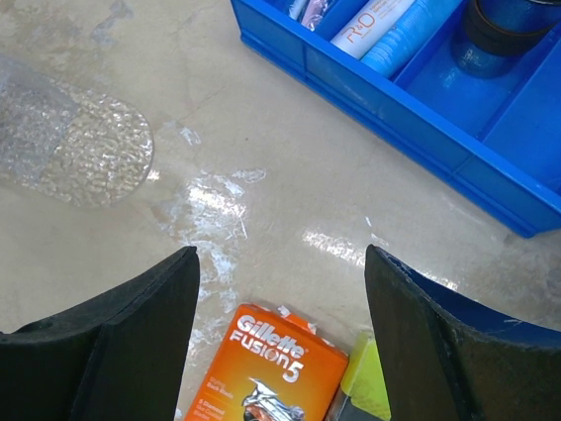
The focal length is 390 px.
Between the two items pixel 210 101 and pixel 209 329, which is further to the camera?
pixel 210 101

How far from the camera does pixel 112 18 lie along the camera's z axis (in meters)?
0.424

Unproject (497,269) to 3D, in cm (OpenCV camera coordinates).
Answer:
(18.6, 5.1, 33.1)

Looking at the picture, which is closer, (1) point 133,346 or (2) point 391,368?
(1) point 133,346

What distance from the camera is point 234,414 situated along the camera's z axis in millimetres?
309

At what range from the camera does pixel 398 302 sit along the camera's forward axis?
105 mm

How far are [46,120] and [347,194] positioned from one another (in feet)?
1.054

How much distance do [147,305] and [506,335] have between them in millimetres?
75

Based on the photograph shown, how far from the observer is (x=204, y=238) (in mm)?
364

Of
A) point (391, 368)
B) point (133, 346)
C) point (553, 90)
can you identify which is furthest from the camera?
point (553, 90)

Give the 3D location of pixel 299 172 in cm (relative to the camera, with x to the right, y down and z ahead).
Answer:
(1.8, -3.5, 36.7)

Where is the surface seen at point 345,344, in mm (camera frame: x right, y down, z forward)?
(56, 114, 332)

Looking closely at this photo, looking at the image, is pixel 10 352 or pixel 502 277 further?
pixel 502 277

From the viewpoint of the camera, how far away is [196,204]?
371mm

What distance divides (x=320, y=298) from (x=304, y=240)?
0.053 meters

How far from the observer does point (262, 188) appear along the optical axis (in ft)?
1.206

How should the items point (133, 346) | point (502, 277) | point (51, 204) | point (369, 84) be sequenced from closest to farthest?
1. point (133, 346)
2. point (369, 84)
3. point (502, 277)
4. point (51, 204)

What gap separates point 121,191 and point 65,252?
0.078 m

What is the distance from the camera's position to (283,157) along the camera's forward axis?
1.219 feet

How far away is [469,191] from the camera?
0.335 metres

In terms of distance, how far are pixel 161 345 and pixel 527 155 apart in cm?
36.1

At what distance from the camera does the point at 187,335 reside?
13.0 cm

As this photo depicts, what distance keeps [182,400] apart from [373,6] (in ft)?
1.297
